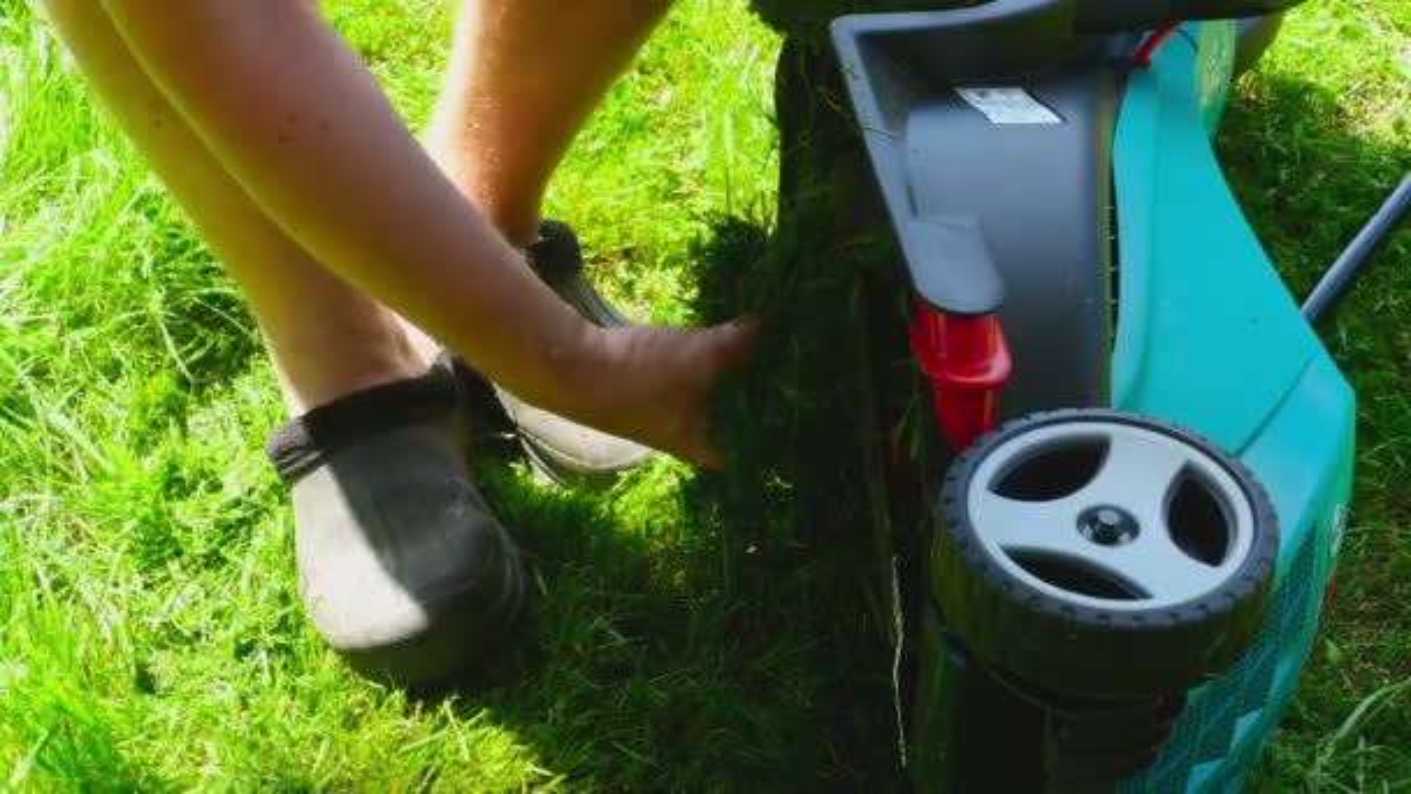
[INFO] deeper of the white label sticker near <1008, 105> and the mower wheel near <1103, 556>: the white label sticker
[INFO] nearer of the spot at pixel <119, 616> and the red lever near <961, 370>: the red lever near <961, 370>
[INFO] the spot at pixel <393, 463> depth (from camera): 200 centimeters
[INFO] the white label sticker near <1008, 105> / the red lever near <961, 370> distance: 23 centimeters
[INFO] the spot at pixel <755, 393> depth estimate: 178 centimeters
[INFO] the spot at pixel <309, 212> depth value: 167 centimeters
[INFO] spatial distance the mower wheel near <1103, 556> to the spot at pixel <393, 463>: 81 centimeters
